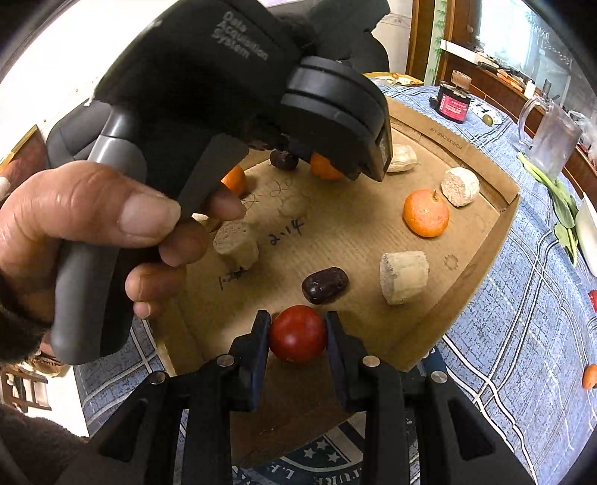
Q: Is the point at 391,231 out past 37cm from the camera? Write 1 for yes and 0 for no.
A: 0
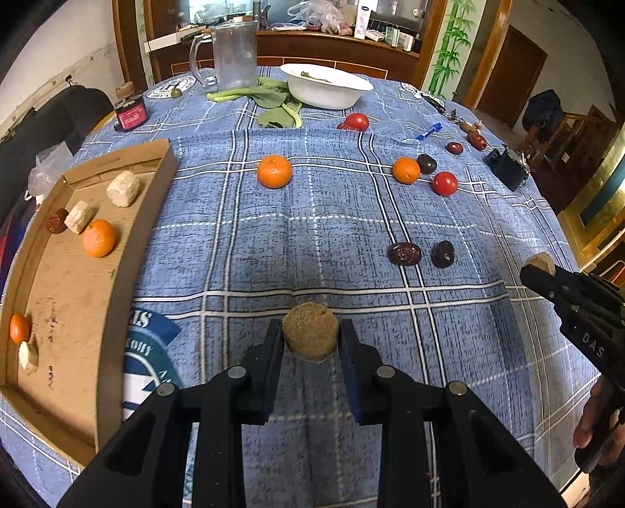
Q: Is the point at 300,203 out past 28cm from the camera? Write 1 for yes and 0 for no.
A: 0
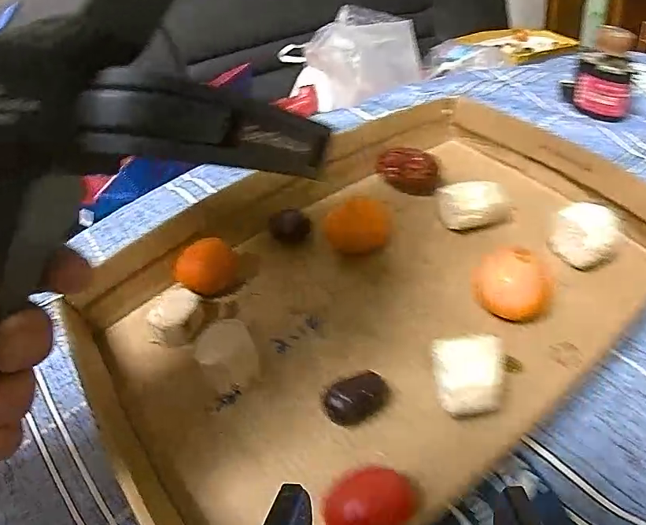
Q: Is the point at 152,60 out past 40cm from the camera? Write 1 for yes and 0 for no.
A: 1
